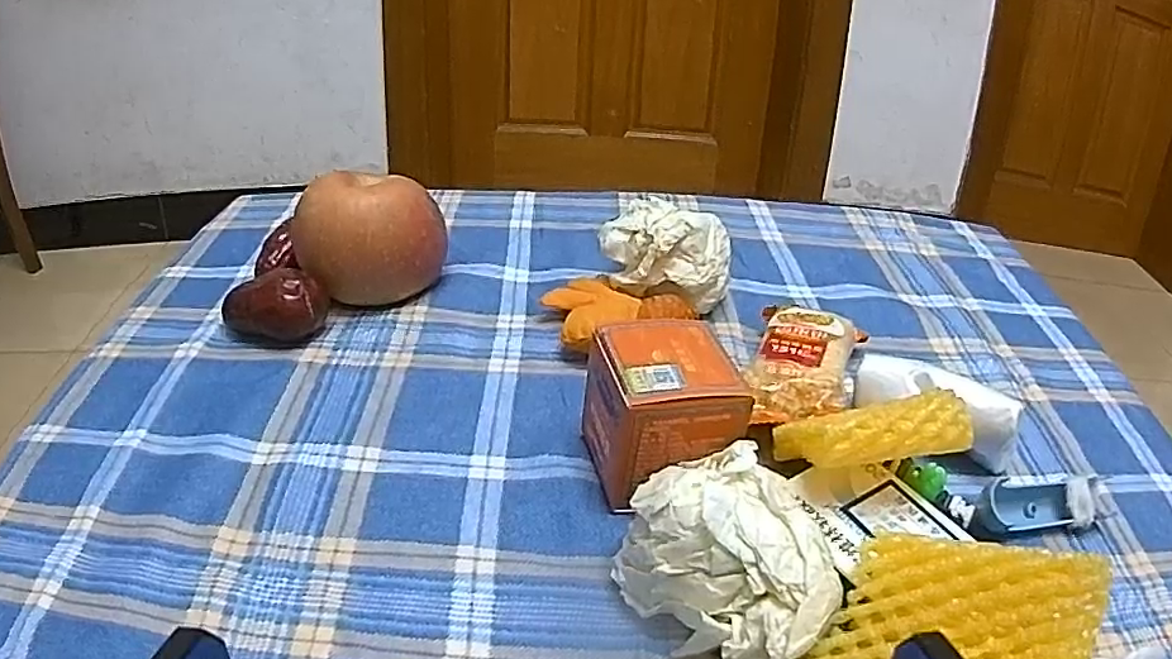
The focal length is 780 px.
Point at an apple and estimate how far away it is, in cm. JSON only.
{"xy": [368, 234], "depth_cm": 34.4}
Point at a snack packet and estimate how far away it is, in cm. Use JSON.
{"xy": [797, 371], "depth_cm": 29.4}
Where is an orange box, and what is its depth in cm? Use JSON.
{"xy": [663, 400], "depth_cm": 23.7}
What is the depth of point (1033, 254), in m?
1.87
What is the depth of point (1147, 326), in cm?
160.4
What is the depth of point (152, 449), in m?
0.28
